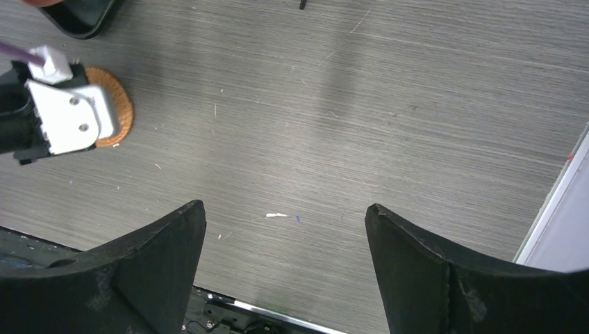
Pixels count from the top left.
from the fingertips, is the black tray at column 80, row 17 under 22 cm away
nope
